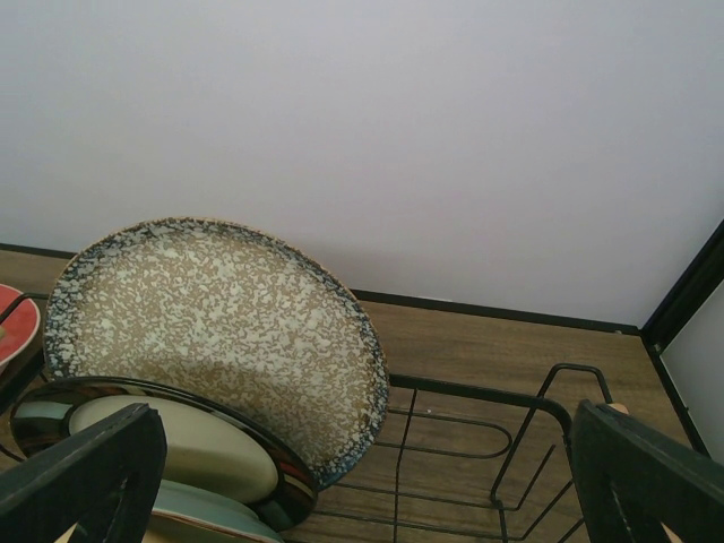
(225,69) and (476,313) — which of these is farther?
(476,313)

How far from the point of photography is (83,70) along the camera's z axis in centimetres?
49.8

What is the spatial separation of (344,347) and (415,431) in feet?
0.671

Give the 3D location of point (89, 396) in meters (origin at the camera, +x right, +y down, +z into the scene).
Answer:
(-0.176, 0.081, 0.285)

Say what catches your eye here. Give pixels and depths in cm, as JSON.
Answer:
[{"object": "large speckled plate", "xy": [215, 306], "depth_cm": 33.0}, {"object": "pale green plate", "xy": [204, 515], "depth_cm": 24.7}]

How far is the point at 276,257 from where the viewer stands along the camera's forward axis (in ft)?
0.996

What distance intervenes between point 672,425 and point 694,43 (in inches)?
16.35

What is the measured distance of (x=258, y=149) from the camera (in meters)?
0.540

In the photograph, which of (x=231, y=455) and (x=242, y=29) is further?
(x=242, y=29)

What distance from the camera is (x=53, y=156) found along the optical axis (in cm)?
57.5

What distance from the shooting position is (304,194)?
57.5 cm

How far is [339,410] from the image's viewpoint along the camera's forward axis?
360mm

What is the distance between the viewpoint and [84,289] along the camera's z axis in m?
0.327

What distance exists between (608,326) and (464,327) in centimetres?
23.4

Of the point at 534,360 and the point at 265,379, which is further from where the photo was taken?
the point at 534,360

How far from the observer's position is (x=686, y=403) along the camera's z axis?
0.596 meters

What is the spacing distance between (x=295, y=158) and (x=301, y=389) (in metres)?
0.301

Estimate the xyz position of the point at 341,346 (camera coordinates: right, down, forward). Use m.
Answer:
(-0.014, 0.057, 0.335)
